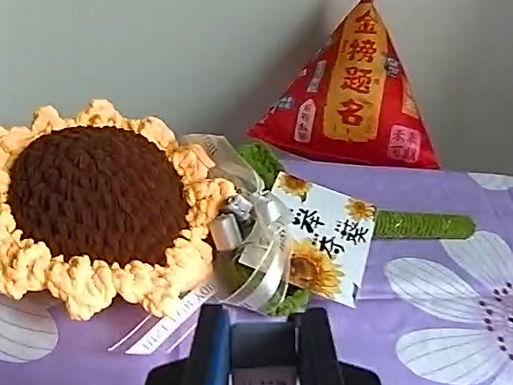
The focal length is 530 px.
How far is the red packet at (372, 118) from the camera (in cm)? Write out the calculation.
Physical size ≈ 18.4 cm
Opposite edges: (309, 64), (430, 168)
Size in pixels = √((430 - 309)² + (168 - 64)²) = 160 px
Distance = focal length · physical size / size in pixels = 530 · 18.4 / 160 = 61.0 cm
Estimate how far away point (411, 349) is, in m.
0.373
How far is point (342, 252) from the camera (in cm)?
40.4
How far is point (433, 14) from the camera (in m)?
0.666
